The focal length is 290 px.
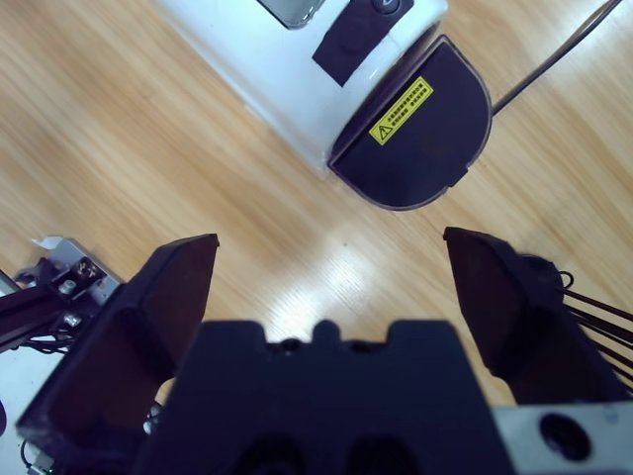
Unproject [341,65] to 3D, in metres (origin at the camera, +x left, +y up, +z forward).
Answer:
(-0.008, 0.085, 0.134)

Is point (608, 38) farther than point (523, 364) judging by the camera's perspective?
Yes

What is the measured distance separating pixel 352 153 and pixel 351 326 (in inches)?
10.07

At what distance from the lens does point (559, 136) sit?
0.344 metres

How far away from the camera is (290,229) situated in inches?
14.40

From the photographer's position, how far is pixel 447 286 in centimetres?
37.7

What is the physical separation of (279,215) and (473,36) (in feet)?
0.987

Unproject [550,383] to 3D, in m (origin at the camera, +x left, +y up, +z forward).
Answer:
(-0.054, -0.032, 0.069)

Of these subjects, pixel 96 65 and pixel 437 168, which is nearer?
pixel 437 168

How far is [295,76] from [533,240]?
361 millimetres

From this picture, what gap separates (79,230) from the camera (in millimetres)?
367

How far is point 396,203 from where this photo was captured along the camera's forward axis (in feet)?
0.640

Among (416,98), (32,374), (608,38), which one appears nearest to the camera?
(416,98)

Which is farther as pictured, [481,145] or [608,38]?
[608,38]

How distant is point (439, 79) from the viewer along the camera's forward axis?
18.2 cm

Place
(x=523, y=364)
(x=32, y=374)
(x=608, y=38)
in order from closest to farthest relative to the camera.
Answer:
(x=523, y=364), (x=608, y=38), (x=32, y=374)

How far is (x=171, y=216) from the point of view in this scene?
36.4 cm

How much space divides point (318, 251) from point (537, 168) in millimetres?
282

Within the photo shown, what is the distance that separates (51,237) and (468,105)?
0.478 metres

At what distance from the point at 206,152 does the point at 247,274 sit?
0.511ft

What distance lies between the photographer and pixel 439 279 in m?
0.375

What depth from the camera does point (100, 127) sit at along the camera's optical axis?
0.346 m

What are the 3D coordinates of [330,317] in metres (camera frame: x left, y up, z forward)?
(-0.008, -0.086, 0.385)
